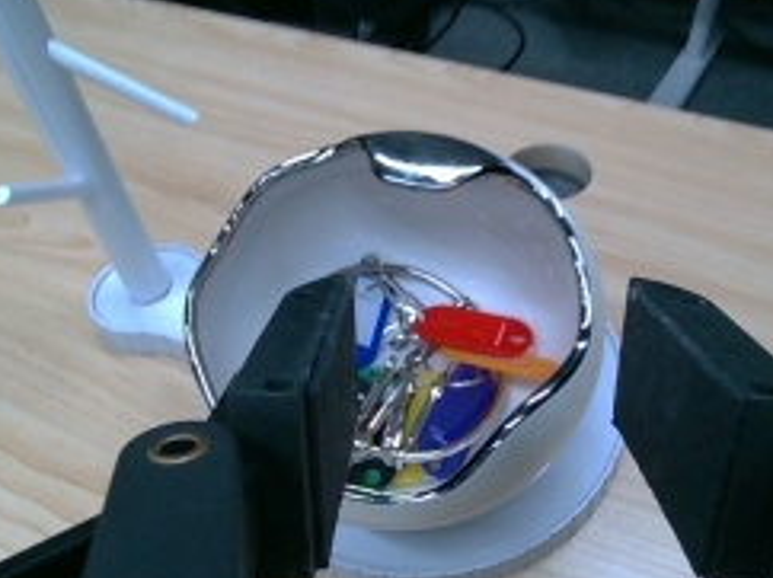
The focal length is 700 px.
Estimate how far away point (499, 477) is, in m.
0.199
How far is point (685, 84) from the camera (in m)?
1.475
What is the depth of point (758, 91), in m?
1.498
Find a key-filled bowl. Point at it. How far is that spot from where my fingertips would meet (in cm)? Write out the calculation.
Where the fingertips would meet: pixel (488, 349), depth: about 11.2 cm
Key-filled bowl: pixel (416, 212), depth: about 27.6 cm
Forward = object depth - fingertip depth = 27.6 - 11.2 = 16.4 cm
Right of the fingertips: about -1.5 cm
Down from the fingertips: about -4.5 cm
Total distance = sqrt(forward^2 + right^2 + down^2) = sqrt(16.4^2 + (-1.5)^2 + (-4.5)^2) = 17.1 cm
